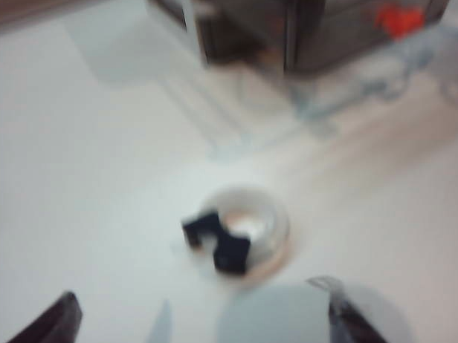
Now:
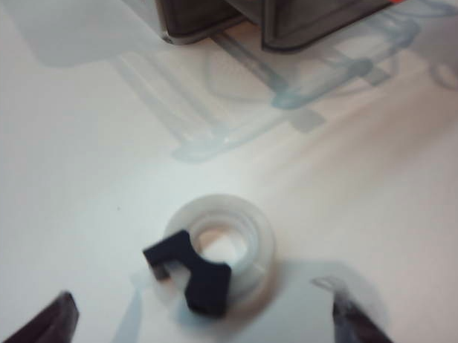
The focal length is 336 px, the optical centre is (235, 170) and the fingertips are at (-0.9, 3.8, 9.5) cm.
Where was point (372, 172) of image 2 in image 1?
[379, 175]
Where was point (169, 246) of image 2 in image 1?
[202, 218]
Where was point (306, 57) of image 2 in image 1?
[325, 78]
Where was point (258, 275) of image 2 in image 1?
[273, 246]
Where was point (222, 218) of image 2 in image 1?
[245, 202]
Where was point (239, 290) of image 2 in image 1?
[257, 256]
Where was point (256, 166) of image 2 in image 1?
[278, 165]
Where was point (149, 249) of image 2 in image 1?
[185, 220]
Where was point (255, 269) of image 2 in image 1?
[270, 241]
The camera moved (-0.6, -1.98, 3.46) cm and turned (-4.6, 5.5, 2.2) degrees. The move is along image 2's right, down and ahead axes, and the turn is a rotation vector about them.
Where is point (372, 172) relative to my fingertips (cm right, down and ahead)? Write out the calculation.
Same point in image 1: (379, 175)
Lens distortion: small
Without the rotation = (379, 175) rotated by (4.6, -5.5, -2.2) degrees = (342, 144)
Parallax in x = 342 - 372 = -30 px
Pixels from centre = 342 - 235 = 107 px
Depth = (focal length * move right - pixels from centre * move ahead) / parallax = (336 * (-0.6) - 107 * 3.46) / (-30) = (-201.6 - 370.22) / (-30) = -571.82 / (-30) = 19.1 cm
Right of the camera = (x - centre x) * depth / focal length = (372 - 235) * 19.1 / 336 = 7.8 cm
Down from the camera = (y - centre y) * depth / focal length = (172 - 170) * 19.1 / 336 = 0.1 cm
Offset = (right, down, depth) - fingertips = (7.8, 0.1, 19.1) - (-0.9, 3.8, 9.5) = (8.7, -3.7, 9.6) cm
Between the fingers? no
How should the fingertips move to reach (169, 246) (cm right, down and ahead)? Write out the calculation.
Same point in image 1: (202, 218)
Lens distortion: small
Without the rotation = (202, 218) rotated by (4.6, -5.5, -2.2) degrees = (171, 193)
Parallax in y = 193 - 246 = -53 px
Pixels from centre = 193 - 170 = 23 px
Depth = (focal length * move down - pixels from centre * move ahead) / parallax = (336 * (-1.98) - 23 * 3.46) / (-53) = (-665.28 - 79.58) / (-53) = -744.86 / (-53) = 14.1 cm
Right of the camera = (x - centre x) * depth / focal length = (169 - 235) * 14.1 / 336 = -2.8 cm
Down from the camera = (y - centre y) * depth / focal length = (246 - 170) * 14.1 / 336 = 3.2 cm
Offset = (right, down, depth) - fingertips = (-2.8, 3.2, 14.1) - (-0.9, 3.8, 9.5) = (-1.9, -0.6, 4.6) cm
Between the fingers? no
